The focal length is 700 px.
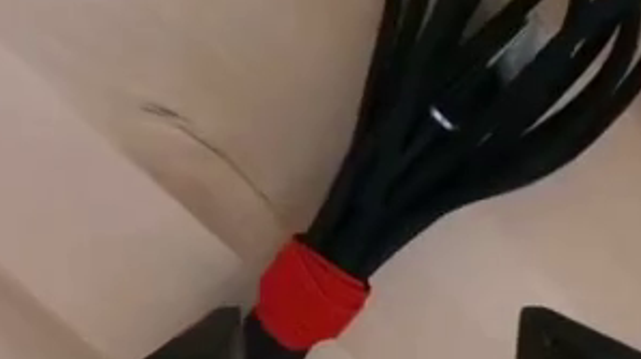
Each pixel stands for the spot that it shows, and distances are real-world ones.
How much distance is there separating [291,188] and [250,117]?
1.8cm

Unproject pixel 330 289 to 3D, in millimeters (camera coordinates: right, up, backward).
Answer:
(2, -21, -135)

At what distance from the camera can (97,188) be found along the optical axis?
14.9 centimetres

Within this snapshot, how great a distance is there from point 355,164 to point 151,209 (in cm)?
4.8

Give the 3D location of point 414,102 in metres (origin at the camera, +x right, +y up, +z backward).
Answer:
(0.017, 0.014, -0.127)

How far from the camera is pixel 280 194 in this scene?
0.151 metres

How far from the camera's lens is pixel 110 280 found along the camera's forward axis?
156mm

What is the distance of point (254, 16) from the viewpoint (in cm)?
13.9

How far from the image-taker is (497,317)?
0.161 m

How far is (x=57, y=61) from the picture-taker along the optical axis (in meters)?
0.141

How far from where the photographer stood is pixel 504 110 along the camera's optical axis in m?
0.125

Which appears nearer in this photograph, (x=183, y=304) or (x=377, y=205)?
(x=377, y=205)

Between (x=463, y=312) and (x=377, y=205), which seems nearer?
(x=377, y=205)

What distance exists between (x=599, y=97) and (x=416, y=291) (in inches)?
2.30

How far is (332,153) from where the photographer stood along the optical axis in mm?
148

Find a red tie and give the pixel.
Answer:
(310, 295)

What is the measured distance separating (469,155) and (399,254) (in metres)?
0.035
